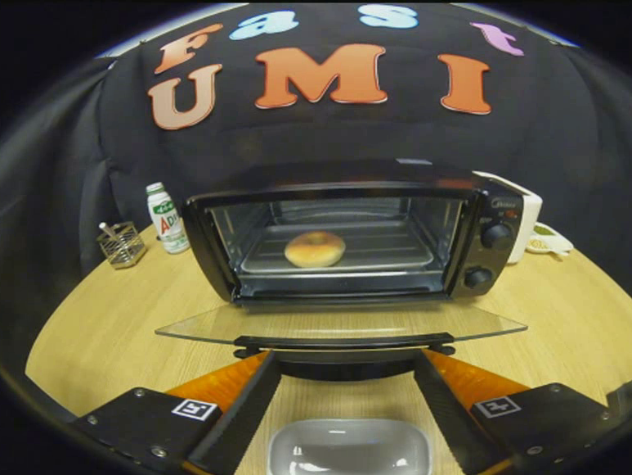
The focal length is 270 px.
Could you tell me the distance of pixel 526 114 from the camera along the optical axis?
26.58 inches

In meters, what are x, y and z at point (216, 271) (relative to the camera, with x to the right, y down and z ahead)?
(-0.125, 0.045, 0.316)

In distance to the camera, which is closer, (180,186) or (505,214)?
(505,214)

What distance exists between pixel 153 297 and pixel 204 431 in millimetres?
433

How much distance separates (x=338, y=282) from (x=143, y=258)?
1.697ft

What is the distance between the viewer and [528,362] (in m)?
0.20

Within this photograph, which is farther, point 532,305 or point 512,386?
point 532,305

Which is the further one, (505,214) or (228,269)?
(228,269)

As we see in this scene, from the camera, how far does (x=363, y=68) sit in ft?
2.35

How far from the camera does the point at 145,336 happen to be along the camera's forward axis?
316 millimetres

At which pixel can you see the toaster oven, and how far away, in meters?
[353,237], 0.395 meters

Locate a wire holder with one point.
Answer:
[121,244]

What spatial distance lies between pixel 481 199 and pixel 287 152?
0.79 m

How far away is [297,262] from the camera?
31.7 centimetres

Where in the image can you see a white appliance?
(527, 208)

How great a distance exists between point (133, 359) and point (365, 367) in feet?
1.10

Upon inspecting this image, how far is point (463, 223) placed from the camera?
0.25 meters

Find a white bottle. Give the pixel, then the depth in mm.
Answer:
(168,218), 522 mm

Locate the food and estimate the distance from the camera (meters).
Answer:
(315,250), 0.320 meters

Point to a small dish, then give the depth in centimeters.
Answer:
(549,242), 44.5 centimeters

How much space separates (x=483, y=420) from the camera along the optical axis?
0.05 metres

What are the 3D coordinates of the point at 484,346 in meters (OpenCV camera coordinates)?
(0.199, 0.146, 0.246)

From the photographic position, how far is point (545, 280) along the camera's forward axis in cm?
34.0
